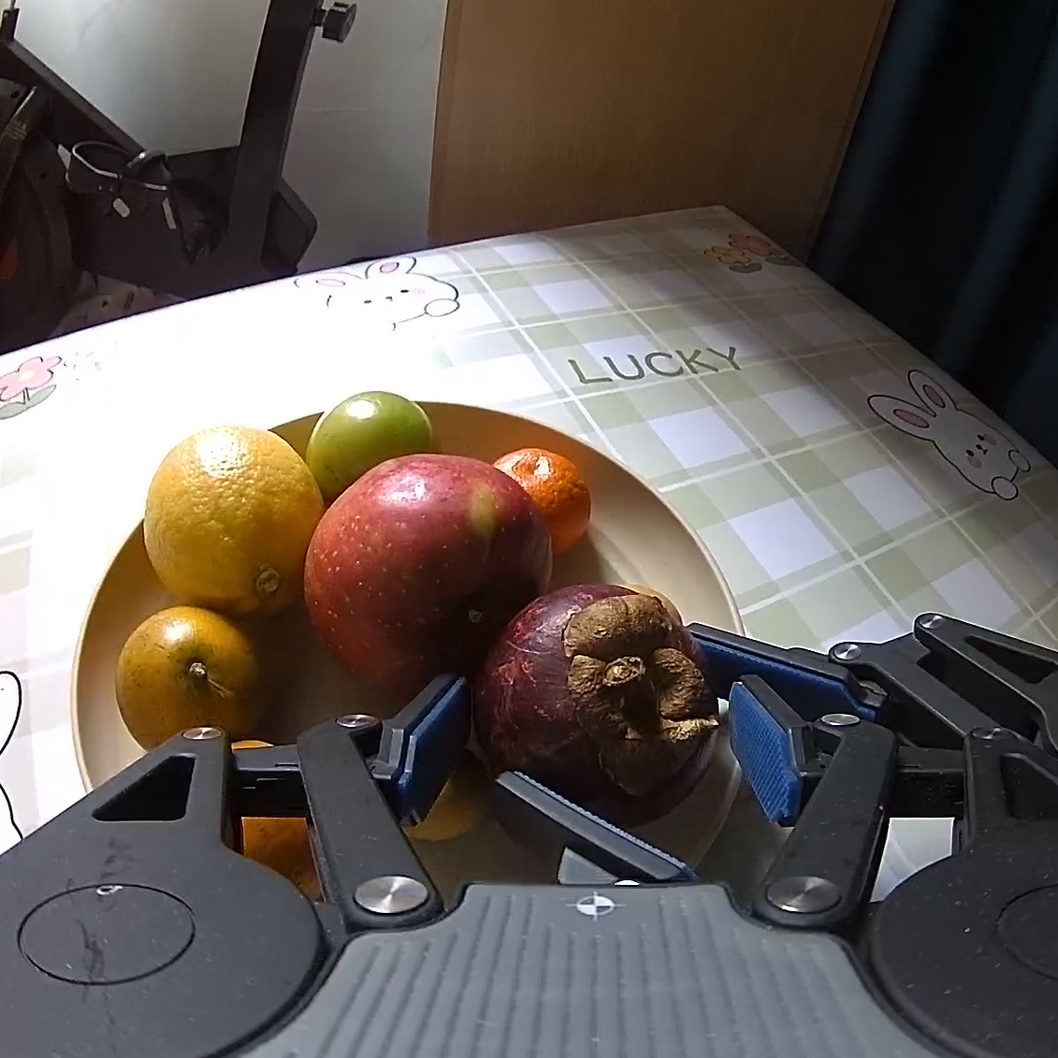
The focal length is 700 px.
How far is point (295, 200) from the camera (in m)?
0.83
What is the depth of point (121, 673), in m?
0.14
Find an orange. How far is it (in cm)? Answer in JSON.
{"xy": [186, 673], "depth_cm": 14.4}
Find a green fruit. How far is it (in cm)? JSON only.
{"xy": [369, 440], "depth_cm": 20.4}
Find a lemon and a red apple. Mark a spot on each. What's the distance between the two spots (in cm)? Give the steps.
Lemon: pixel (233, 514), depth ~ 16.6 cm
Red apple: pixel (425, 566), depth ~ 15.7 cm
Offset across the image ~ 5.7 cm
Depth offset = 16.6 - 15.7 = 0.9 cm
Distance = sqrt(offset across the image**2 + depth offset**2) = sqrt(5.7**2 + 0.9**2) = 5.8 cm
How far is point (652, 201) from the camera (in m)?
0.51
